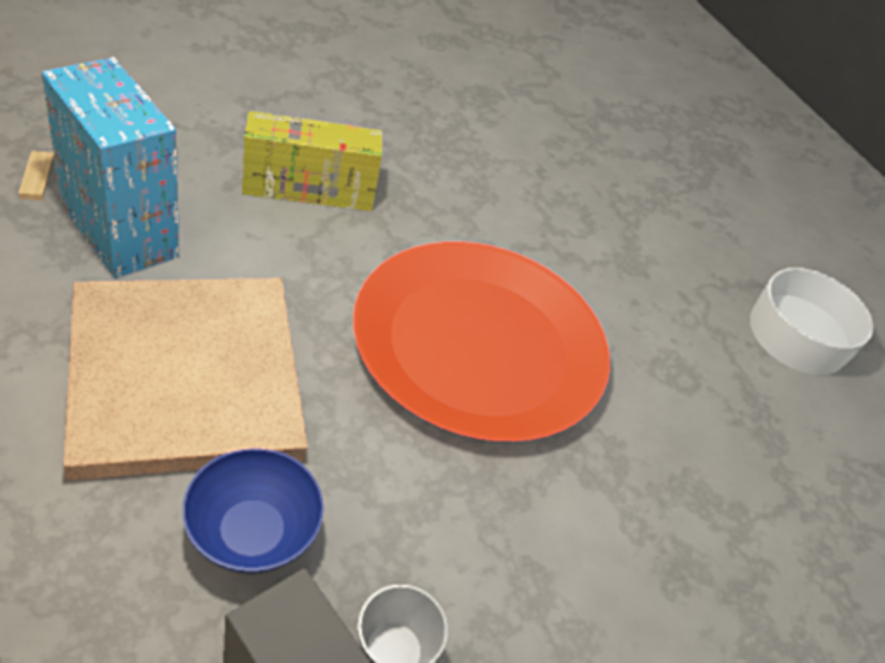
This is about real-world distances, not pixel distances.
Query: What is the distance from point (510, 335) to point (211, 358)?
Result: 296 millimetres
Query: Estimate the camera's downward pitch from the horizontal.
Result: 46 deg
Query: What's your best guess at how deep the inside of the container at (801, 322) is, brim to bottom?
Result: 40 millimetres
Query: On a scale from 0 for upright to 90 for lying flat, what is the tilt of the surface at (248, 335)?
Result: 90 deg
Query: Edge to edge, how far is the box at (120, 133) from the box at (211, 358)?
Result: 23 millimetres
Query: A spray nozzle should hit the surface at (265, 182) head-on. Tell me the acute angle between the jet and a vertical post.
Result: 90 deg
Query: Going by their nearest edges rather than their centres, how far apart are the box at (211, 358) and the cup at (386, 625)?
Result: 146 millimetres
